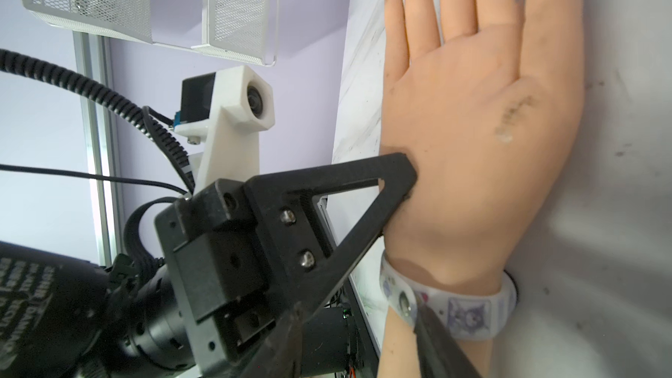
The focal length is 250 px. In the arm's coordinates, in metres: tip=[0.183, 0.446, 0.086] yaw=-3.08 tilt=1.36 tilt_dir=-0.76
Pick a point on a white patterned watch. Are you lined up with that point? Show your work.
White patterned watch: pixel (474, 316)
Spot straight below the gripper: (506, 316)
Error right in the picture ~ 0.012 m (as if seen from straight overhead; perspective puts the point's pixel left of the landing spot)
Error up in the picture ~ 0.002 m
Picture right, in the arm's axes = (cos(yaw), sin(yaw)) = (cos(-3.08), sin(-3.08)) = (-0.998, -0.062)
Picture up, in the arm's axes = (-sin(yaw), cos(yaw)) = (0.062, -0.998)
Move = error right * picture right + error up * picture up = 0.012 * (-0.998, -0.062) + 0.002 * (0.062, -0.998) = (-0.012, -0.003) m
New position = tip + move = (0.183, 0.446) + (-0.012, -0.003) = (0.171, 0.443) m
Distance to move = sqrt((-0.012)**2 + (-0.003)**2) = 0.012 m
Lined up (within 0.02 m)? 0.012 < 0.02, so yes
